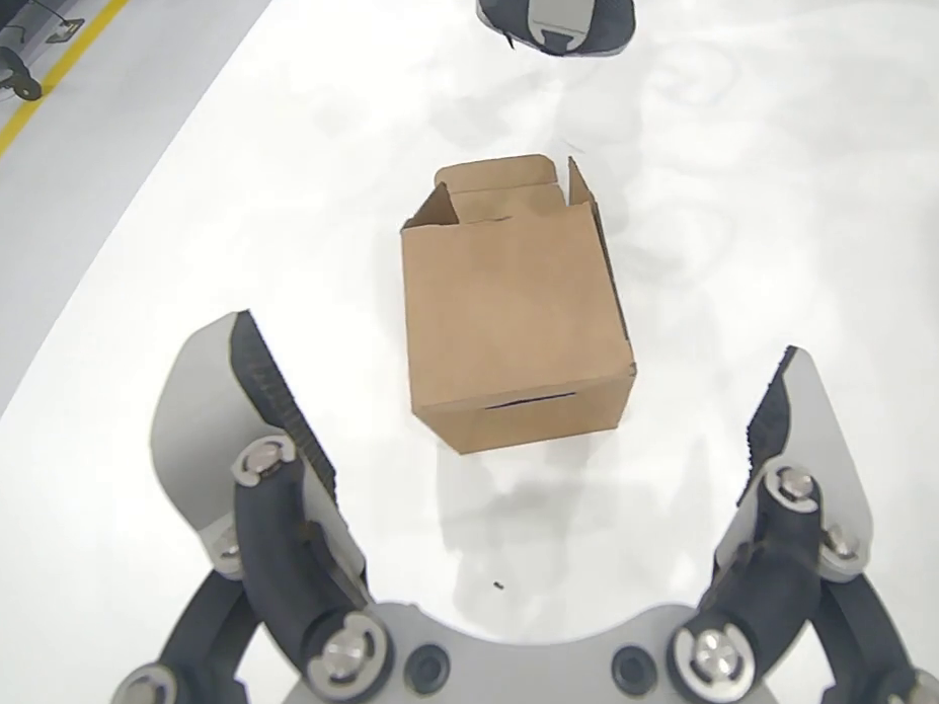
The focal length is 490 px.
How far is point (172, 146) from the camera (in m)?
0.344
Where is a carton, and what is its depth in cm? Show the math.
Location: (518, 322)
Opposite edges: (405, 318), (615, 283)
Span in pixels = sqrt((615 - 405)^2 + (318 - 283)^2) = 213 px
True span ≈ 8.1 cm
Distance = focal length * true span / span in pixels = 490 * 8.1 / 213 = 18.6 cm
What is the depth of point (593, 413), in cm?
21.1
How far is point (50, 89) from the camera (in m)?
1.425
